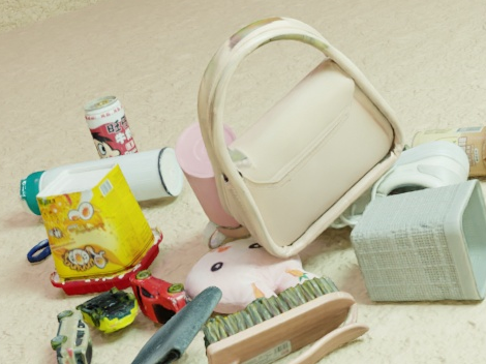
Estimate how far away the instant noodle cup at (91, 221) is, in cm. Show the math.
Edges: (86, 169), (108, 290)
Real size across the line of sight ~ 14.2 cm
Size in the image = sqrt((108 - 86)**2 + (290 - 169)**2) = 123 px
Focal length ~ 950 px
Distance = focal length * real size / size in the image = 950 * 14.2 / 123 = 109.7 cm
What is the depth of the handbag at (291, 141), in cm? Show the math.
Edges: (216, 52), (354, 204)
Real size across the line of sight ~ 19.6 cm
Size in the image = sqrt((354 - 216)**2 + (204 - 52)**2) = 205 px
Distance = focal length * real size / size in the image = 950 * 19.6 / 205 = 90.8 cm
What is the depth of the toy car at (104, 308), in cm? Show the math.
Edges: (88, 323), (135, 299)
Real size across the line of sight ~ 5.5 cm
Size in the image = sqrt((135 - 88)**2 + (323 - 299)**2) = 53 px
Distance = focal length * real size / size in the image = 950 * 5.5 / 53 = 98.6 cm
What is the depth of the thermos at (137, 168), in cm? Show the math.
Edges: (21, 200), (181, 172)
Real size across the line of sight ~ 22.1 cm
Size in the image = sqrt((181 - 21)**2 + (200 - 172)**2) = 162 px
Distance = focal length * real size / size in the image = 950 * 22.1 / 162 = 129.6 cm
